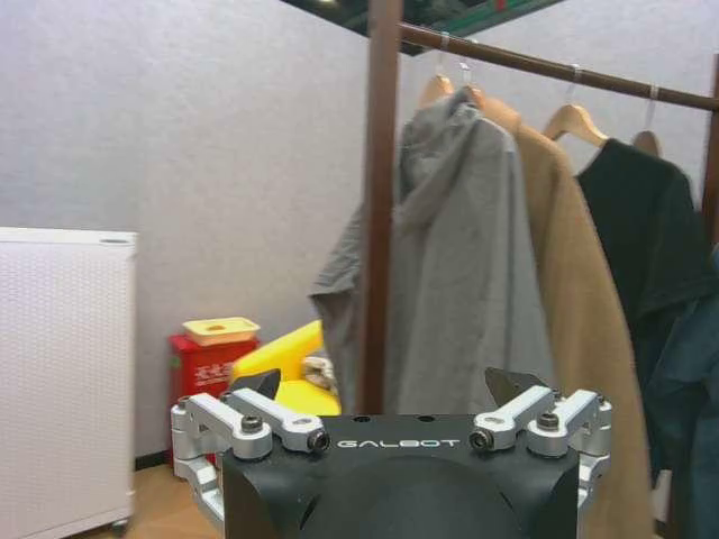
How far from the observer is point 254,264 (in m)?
2.206

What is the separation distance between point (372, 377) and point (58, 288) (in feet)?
3.886

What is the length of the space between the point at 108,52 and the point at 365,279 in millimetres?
1690

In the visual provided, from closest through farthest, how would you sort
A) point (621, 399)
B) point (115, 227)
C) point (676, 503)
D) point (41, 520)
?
point (621, 399)
point (676, 503)
point (41, 520)
point (115, 227)

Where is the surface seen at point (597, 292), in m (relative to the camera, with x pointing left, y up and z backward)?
(-0.258, -0.020, -0.481)

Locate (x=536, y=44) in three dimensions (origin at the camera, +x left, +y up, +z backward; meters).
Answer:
(-0.834, 1.093, -2.092)

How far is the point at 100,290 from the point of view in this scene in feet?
4.745

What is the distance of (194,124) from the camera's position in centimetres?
195.7

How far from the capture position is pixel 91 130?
171.5 cm

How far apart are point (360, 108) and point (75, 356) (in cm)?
184.7

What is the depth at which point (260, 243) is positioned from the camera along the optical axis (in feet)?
7.272

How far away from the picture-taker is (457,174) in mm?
549

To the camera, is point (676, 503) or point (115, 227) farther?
point (115, 227)

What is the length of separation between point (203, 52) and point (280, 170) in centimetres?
61.4

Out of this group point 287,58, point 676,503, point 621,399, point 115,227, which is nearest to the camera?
point 621,399

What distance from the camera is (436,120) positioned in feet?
1.999

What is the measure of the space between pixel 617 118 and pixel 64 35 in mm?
2180

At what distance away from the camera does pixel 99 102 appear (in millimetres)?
1722

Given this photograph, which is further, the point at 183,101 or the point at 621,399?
the point at 183,101

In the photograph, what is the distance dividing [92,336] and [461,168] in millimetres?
1392

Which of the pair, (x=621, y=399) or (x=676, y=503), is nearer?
(x=621, y=399)

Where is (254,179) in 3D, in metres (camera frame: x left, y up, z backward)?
(0.521, 0.463, -2.159)

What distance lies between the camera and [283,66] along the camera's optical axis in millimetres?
2193
